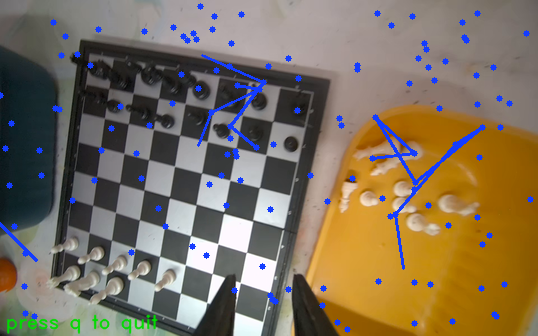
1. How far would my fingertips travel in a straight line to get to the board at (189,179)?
16.5 cm.
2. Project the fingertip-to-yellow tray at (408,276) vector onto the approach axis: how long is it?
About 7.8 cm.
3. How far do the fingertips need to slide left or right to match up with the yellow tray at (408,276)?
Looks like 16.4 cm to the right.
